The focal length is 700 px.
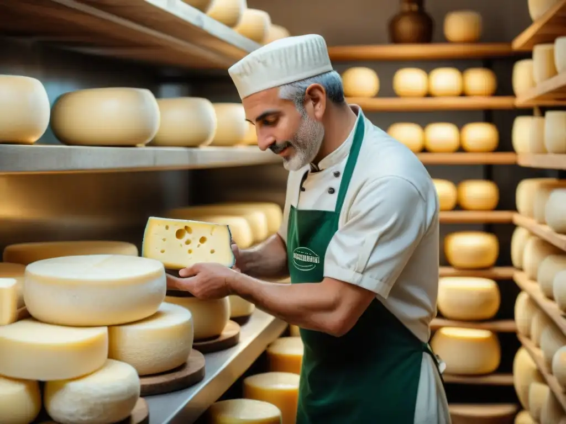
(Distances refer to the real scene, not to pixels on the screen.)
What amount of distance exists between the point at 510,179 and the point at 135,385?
11.3 feet

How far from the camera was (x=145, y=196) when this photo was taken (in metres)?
3.03

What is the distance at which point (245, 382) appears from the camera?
2.43 metres

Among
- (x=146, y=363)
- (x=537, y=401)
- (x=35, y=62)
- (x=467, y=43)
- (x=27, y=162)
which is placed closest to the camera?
(x=27, y=162)

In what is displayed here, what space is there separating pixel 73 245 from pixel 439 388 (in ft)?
3.60

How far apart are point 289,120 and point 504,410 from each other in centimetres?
279

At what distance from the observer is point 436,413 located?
1.87 m

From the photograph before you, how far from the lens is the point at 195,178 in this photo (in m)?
3.99

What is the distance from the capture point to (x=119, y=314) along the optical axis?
1.55m

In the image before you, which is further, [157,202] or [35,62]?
[157,202]

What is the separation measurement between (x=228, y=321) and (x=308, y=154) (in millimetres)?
842

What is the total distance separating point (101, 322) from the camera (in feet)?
5.01

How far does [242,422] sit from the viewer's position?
197 cm

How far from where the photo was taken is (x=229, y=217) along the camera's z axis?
2811mm

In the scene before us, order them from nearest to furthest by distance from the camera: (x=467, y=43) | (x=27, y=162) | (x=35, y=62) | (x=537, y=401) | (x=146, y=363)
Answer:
(x=27, y=162) < (x=146, y=363) < (x=35, y=62) < (x=537, y=401) < (x=467, y=43)

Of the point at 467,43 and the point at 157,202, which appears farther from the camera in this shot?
the point at 467,43

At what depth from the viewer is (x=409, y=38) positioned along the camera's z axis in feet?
13.3

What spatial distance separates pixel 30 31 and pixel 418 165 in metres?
1.11

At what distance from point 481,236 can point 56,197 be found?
2627 millimetres

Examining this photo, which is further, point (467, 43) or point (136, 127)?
point (467, 43)

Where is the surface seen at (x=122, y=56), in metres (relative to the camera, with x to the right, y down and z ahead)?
(-0.59, -0.58, 2.62)

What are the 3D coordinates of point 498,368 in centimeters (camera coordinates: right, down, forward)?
(134, 98, 439)

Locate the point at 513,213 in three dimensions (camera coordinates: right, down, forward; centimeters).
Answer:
(131, 1, 399)
